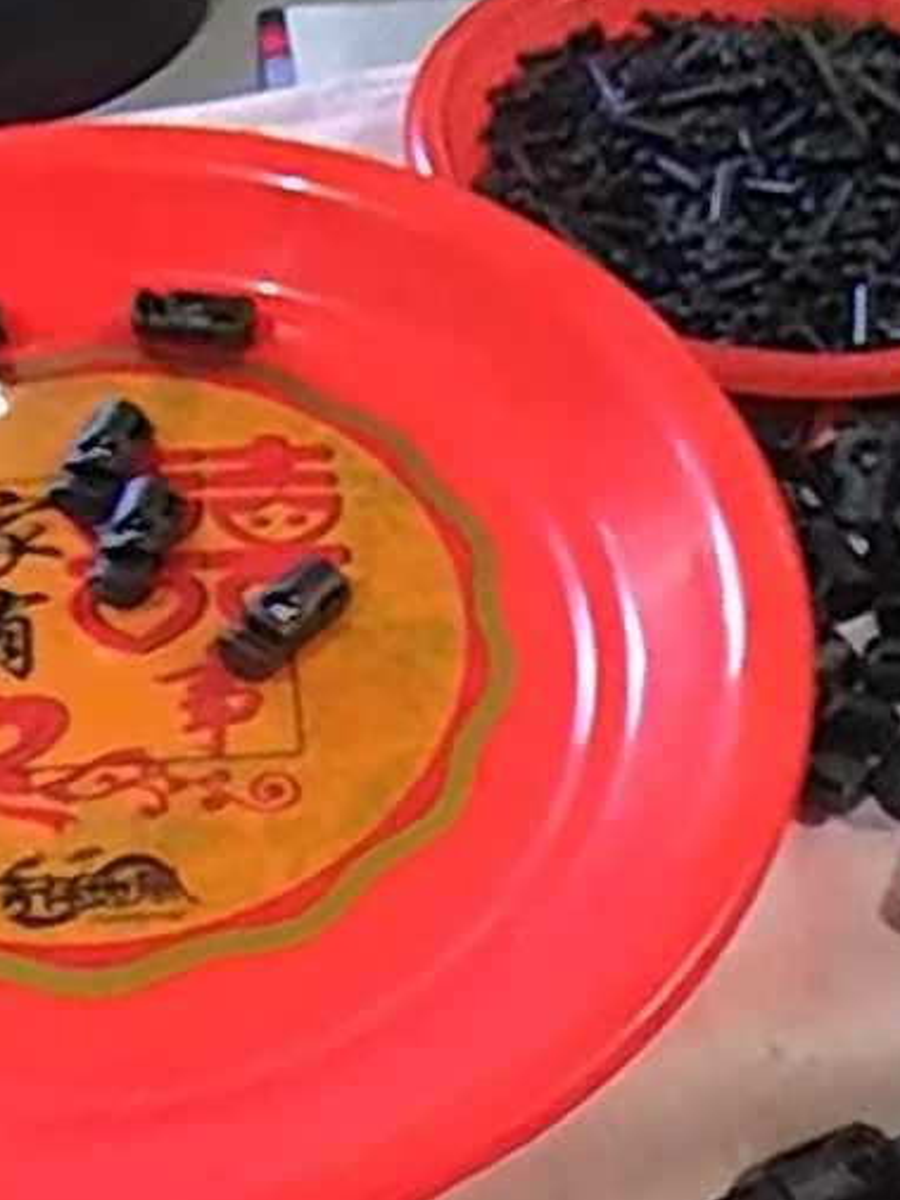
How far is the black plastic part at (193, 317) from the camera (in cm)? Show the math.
Endpoints: (130, 316), (258, 326)
Physical size ≈ 2.8 cm
Apparent size = sqrt((258 - 130)^2 + (326 - 316)^2) = 128 px
Focal length ≈ 1730 px
Depth = focal length * physical size / apparent size = 1730 * 2.8 / 128 = 37.8 cm
